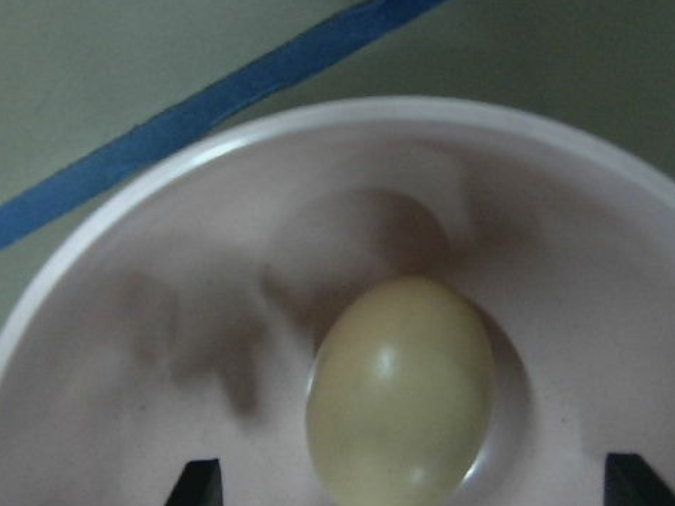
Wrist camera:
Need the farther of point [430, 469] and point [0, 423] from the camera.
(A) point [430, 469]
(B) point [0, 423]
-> A
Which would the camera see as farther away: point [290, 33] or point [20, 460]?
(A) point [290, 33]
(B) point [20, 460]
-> A
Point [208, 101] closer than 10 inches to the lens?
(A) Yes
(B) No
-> A
